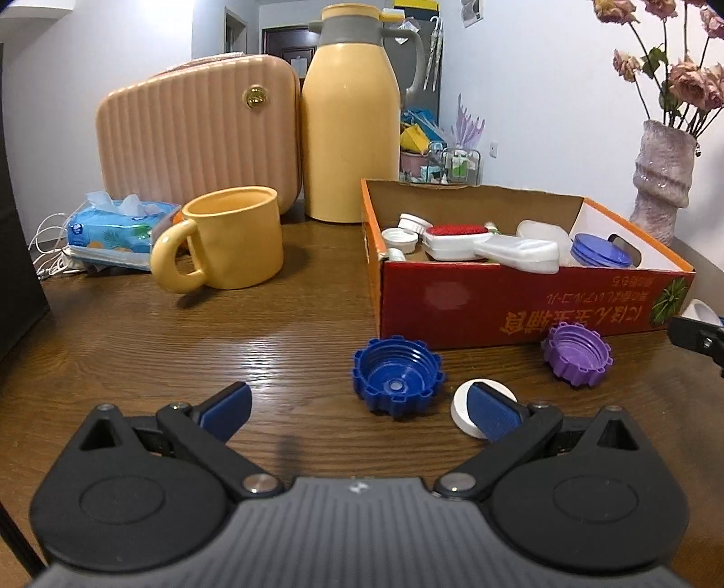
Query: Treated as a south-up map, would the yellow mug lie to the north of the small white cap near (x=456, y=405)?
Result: no
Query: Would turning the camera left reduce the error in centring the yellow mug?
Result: yes
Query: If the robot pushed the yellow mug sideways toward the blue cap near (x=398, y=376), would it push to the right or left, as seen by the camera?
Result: right
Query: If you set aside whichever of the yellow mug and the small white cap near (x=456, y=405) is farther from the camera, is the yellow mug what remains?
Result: no
